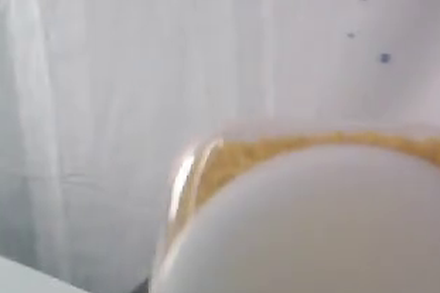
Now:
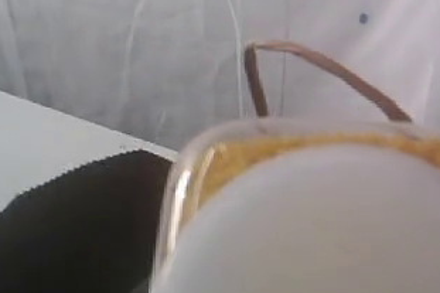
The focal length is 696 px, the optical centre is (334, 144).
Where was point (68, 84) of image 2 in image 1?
[110, 267]
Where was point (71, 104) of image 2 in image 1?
[110, 285]
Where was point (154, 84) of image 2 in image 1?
hidden
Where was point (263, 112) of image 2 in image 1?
out of view
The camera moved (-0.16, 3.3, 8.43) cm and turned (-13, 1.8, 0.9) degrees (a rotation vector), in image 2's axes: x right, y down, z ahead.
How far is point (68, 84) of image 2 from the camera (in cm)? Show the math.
In image 1: (110, 267)
Lens distortion: small
Without the rotation = (110, 267) rotated by (13, -1.8, -0.9) degrees = (90, 112)
Shift in y = 112 - 84 = 28 px
Pixels from centre = 112 - 144 = -32 px
Depth = (focal length * move down - pixels from centre * move ahead) / shift = (696 * 3.3 - (-32) * 8.43) / 28 = (2296.8 - (-269.76)) / 28 = 2566.56 / 28 = 91.7 cm
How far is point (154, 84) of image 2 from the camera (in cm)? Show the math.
In image 1: hidden, so can't triangulate
Depth by eye ≈ 86.4 cm
